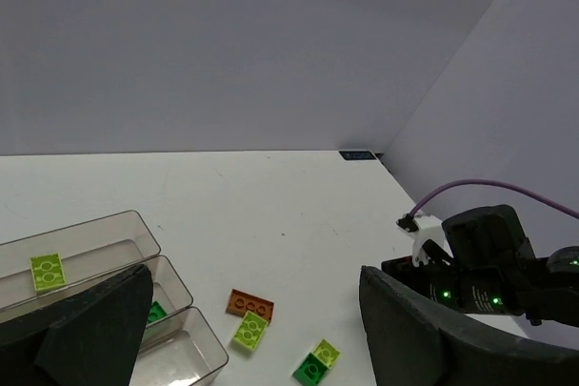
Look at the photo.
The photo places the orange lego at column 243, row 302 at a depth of 521 mm.
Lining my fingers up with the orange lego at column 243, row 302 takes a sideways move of 29 mm to the left.
